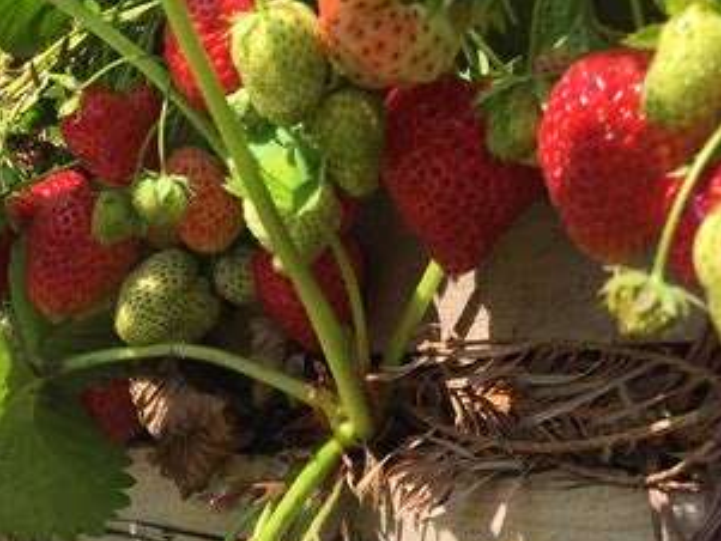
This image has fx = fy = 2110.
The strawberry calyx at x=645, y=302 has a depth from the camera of 0.337 m.
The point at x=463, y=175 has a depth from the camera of 0.424 m.
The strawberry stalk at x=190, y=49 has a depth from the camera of 0.420 m.
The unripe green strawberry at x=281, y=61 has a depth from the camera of 0.413 m.
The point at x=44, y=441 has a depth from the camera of 0.543 m.
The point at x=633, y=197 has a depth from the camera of 0.362 m.
